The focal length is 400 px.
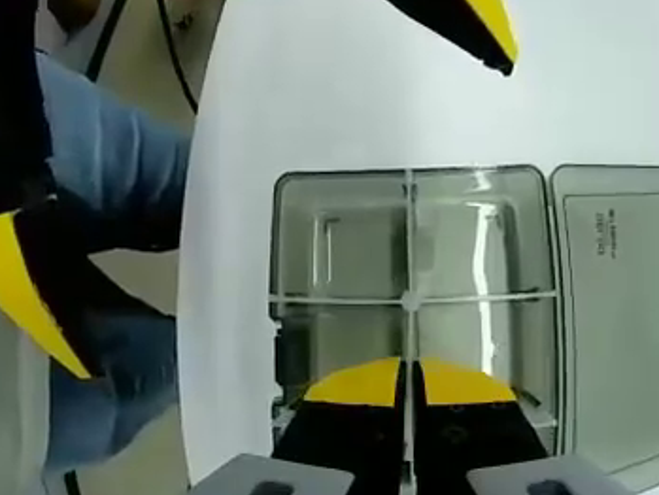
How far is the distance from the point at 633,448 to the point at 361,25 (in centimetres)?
30.2

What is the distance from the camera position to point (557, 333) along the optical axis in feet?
0.462

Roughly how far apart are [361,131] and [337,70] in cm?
4.6

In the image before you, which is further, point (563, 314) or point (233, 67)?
point (233, 67)

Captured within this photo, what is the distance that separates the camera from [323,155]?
0.220 metres

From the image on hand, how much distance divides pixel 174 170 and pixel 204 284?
0.799 ft

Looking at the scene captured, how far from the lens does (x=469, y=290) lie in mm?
191

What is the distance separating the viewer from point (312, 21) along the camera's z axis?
0.238 m

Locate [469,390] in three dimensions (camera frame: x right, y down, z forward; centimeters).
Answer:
(3.2, 3.6, 8.9)

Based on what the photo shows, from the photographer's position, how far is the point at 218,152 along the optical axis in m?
0.236

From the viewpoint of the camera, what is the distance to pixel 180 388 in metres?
0.216

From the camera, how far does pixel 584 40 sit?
193 millimetres

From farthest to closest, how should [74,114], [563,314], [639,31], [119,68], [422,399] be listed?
[119,68] > [74,114] > [639,31] > [563,314] > [422,399]

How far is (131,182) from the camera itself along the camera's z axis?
0.360 meters

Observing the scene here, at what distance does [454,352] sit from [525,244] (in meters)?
0.064

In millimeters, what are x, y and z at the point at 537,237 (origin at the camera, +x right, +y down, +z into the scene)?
(93, -2, 162)

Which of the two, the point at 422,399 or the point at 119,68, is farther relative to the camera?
the point at 119,68

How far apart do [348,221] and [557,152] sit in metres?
0.123

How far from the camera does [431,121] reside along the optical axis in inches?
8.22

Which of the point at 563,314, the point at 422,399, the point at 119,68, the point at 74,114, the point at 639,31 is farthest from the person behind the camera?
the point at 119,68

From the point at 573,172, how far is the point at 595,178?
0.014 meters

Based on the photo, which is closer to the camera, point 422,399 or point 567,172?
point 422,399

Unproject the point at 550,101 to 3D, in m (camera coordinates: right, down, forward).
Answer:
(0.128, -0.083, 0.194)
